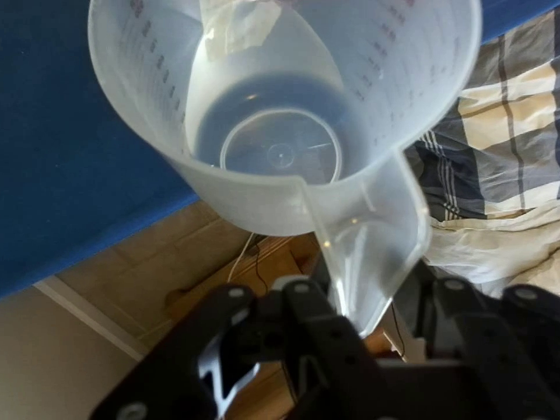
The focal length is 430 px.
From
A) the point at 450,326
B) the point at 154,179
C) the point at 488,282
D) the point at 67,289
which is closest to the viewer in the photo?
the point at 450,326

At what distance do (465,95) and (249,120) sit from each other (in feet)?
2.14

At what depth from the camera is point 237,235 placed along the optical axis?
1.69m

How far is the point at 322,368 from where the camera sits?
88 mm

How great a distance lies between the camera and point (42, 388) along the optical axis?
1.23 metres

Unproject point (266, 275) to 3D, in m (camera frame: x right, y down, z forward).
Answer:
(-0.049, 0.237, 1.539)

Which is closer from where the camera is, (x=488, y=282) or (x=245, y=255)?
(x=488, y=282)

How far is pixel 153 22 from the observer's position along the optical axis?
179 mm

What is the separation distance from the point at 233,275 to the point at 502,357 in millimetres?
1548

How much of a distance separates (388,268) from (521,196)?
0.96 metres

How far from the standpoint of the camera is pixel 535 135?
2.813ft

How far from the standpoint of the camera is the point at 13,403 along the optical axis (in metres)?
1.12

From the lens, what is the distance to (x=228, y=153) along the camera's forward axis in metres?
0.25

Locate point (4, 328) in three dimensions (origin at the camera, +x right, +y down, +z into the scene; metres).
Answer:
(-0.787, 0.338, 1.233)

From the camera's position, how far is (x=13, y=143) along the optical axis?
322 millimetres

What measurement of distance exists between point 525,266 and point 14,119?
1.13 m

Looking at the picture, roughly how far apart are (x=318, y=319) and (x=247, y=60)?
6.99 inches

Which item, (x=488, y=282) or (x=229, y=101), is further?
(x=488, y=282)

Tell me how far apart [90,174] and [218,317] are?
0.29 meters

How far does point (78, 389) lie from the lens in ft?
4.44

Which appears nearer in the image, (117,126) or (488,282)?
(117,126)

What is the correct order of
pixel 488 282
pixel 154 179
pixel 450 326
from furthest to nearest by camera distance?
pixel 488 282 → pixel 154 179 → pixel 450 326

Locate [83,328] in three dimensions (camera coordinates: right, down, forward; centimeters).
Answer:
(-70.2, 42.5, 153.9)
